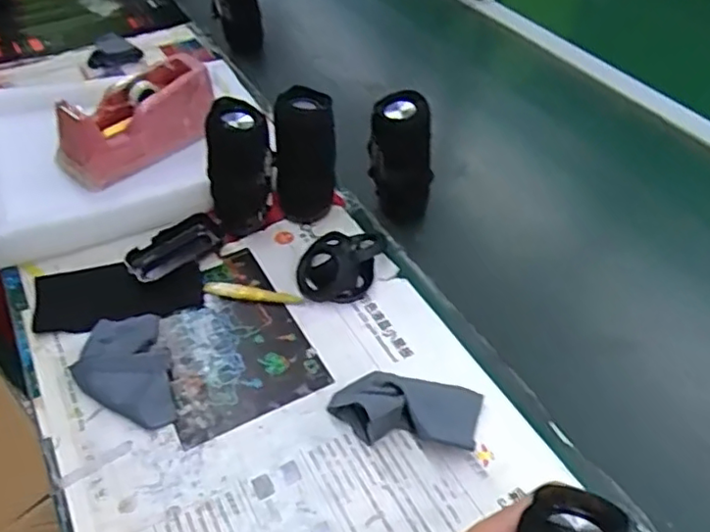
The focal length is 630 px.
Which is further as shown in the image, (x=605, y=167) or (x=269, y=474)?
(x=605, y=167)

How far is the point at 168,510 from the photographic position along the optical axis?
504mm

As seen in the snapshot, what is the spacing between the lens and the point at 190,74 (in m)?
0.795

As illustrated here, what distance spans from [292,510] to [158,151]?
50.8 centimetres

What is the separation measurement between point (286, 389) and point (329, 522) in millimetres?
132

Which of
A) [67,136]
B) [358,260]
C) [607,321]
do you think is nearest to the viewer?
[358,260]

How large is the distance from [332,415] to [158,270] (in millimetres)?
271

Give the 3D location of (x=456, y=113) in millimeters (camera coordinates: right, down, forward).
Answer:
(241, -364, 1489)

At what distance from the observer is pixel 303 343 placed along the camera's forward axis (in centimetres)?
62.1

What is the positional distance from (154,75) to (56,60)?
1.289 ft

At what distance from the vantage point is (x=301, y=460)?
532 mm

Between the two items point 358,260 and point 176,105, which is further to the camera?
point 176,105

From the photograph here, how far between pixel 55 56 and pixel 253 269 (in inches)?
26.45

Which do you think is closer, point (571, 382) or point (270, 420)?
point (270, 420)

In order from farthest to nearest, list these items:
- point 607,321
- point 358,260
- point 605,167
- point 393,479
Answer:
point 605,167 → point 607,321 → point 358,260 → point 393,479

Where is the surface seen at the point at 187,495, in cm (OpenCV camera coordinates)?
(-13.6, 18.7, 51.3)

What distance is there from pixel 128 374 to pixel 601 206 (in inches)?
27.80

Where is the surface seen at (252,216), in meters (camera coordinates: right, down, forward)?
(-0.116, -0.057, 0.712)

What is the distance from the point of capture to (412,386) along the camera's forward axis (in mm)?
554

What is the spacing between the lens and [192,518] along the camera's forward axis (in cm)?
49.9

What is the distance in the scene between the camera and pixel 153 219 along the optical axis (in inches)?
29.40

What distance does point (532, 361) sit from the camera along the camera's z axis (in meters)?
0.818

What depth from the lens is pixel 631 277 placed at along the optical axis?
898mm
